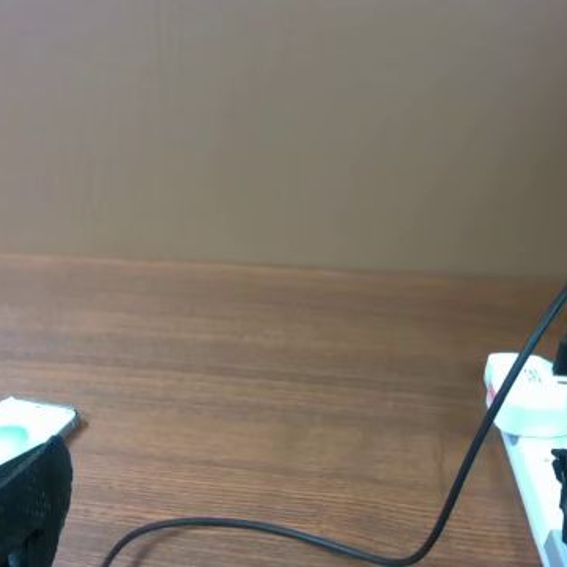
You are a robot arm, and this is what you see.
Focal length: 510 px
- fingers to the phone how far
Measure in inches. Just the number.
= 13.7
